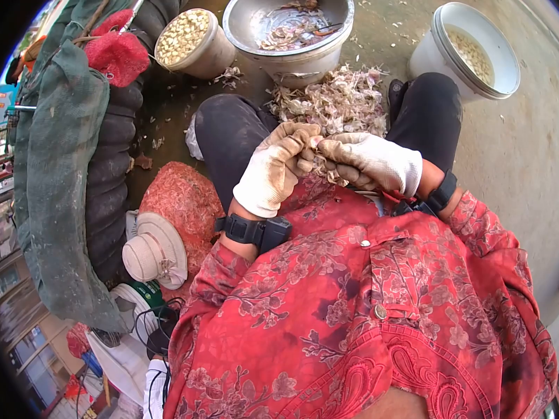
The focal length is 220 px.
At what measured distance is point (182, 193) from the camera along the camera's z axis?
714 millimetres

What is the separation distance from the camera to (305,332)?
0.148 m

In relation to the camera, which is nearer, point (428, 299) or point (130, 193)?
point (428, 299)

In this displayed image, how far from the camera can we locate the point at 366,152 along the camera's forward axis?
9.41 inches

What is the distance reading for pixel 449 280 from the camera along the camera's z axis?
145 mm

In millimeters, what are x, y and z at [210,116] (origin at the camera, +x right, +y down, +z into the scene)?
(-122, -160, 335)

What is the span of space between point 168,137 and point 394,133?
945 millimetres

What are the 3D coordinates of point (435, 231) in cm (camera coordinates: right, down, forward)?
(17.1, 2.4, 19.2)

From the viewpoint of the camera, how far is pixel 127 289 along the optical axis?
74.9 centimetres

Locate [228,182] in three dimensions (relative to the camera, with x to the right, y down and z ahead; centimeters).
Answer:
(-9.0, -4.8, 37.3)

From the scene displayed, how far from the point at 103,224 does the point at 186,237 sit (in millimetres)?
348

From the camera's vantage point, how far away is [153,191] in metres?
0.715

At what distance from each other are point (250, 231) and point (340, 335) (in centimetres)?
19.1

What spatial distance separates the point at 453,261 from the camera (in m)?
0.165

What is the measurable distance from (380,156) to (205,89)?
0.860 m

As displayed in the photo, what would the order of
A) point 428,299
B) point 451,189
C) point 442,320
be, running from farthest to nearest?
point 451,189
point 428,299
point 442,320

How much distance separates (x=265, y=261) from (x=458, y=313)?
21.4 cm

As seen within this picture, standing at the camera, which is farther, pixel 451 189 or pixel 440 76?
pixel 440 76

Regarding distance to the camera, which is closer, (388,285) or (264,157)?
(388,285)

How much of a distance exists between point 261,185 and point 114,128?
0.677 m

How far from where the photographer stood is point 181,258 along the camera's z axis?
0.683 m

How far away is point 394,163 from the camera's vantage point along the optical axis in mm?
224

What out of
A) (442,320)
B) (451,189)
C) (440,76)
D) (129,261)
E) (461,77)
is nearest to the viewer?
(442,320)
